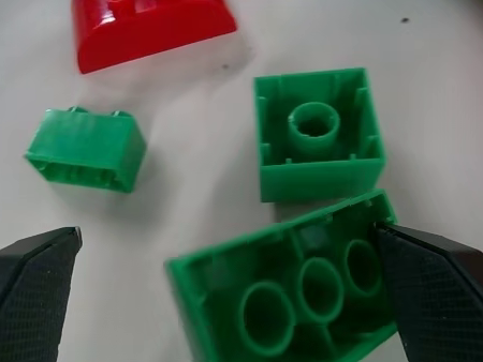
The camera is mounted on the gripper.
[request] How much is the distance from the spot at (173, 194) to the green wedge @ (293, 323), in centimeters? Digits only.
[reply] 6.5
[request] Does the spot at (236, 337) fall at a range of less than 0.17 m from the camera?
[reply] yes
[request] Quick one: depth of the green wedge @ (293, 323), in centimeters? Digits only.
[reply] 8.7
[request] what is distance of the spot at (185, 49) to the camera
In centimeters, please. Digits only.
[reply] 17.0
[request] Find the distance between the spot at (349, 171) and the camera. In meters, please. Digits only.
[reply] 0.116
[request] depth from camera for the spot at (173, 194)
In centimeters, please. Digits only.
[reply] 13.8
